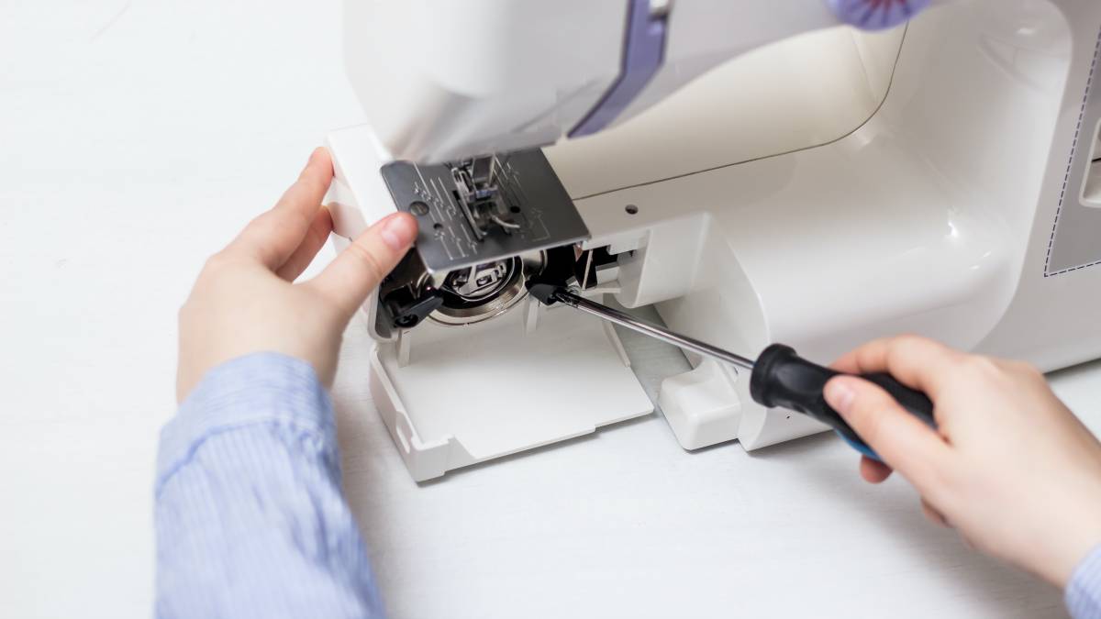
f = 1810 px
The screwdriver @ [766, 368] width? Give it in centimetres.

2.8

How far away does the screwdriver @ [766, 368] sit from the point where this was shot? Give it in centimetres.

90.9

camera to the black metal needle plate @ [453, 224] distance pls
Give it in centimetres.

93.5

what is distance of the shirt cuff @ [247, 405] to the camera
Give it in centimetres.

82.7

